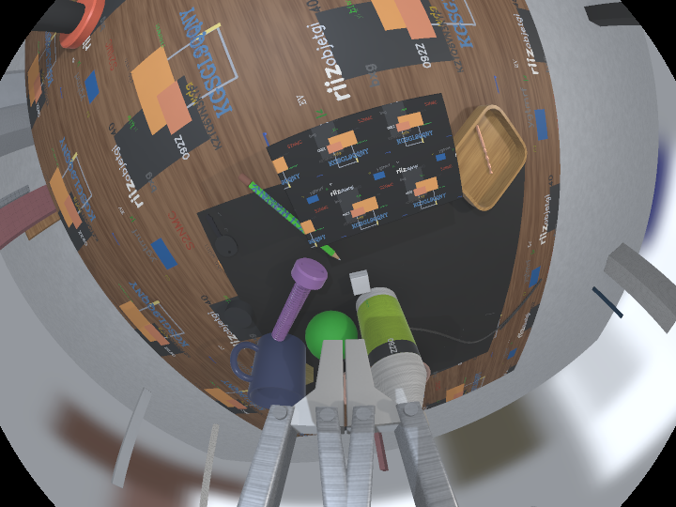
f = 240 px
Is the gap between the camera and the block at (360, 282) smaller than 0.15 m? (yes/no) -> no
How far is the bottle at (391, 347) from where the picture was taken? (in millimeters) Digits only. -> 212
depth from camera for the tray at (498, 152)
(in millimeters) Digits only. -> 214
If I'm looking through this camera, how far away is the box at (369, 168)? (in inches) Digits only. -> 6.3
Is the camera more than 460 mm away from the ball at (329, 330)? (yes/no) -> no
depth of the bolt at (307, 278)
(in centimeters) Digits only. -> 23.6
